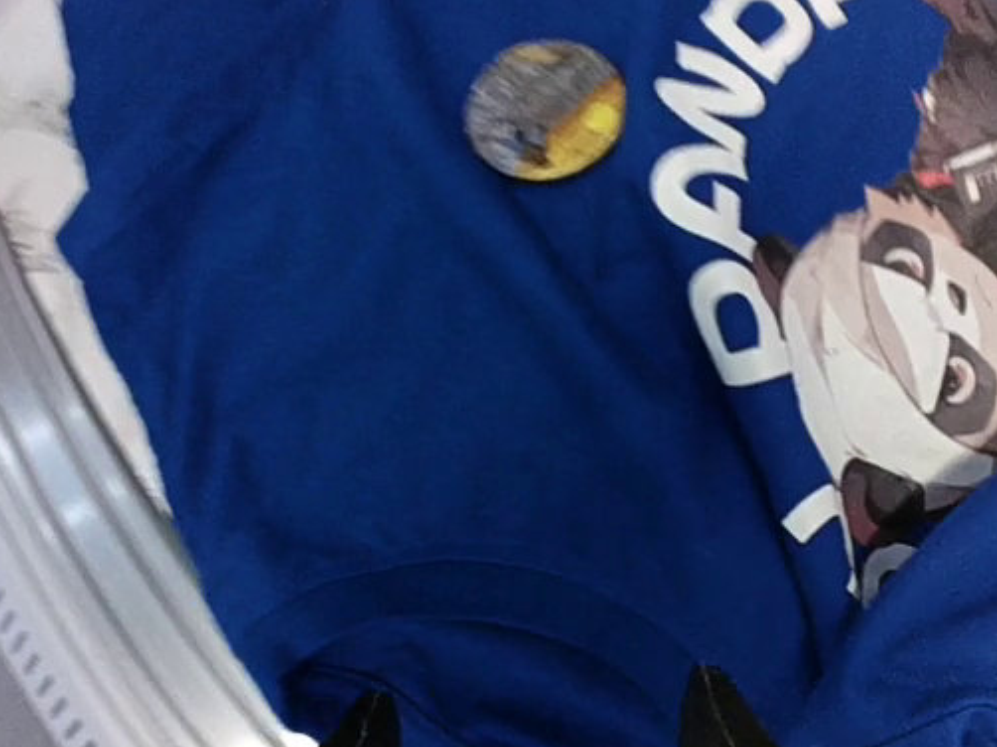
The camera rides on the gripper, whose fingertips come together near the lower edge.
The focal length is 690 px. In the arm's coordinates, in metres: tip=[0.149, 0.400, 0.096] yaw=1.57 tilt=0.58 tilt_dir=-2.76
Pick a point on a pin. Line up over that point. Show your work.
Pin: at (545, 112)
Going straight down, the gripper lands at: (590, 602)
Error right in the image ≈ -0.009 m
Error up in the image ≈ 0.130 m
Image right, in the arm's axes = (cos(yaw), sin(yaw)) = (cos(1.57), sin(1.57)) = (0.001, 1.000)
Image up, in the arm's axes = (-sin(yaw), cos(yaw)) = (-1.000, 0.001)
Move = error right × image right + error up × image up = -0.009 × (0.001, 1.000) + 0.130 × (-1.000, 0.001) = (-0.130, -0.009) m
New position = tip + move = (0.149, 0.400) + (-0.130, -0.009) = (0.019, 0.391) m
Length of the move = √((-0.130)² + (-0.009)²) = 0.130 m
Lined up before moving (within 0.02 m)? 0.130 ≥ 0.02, so no
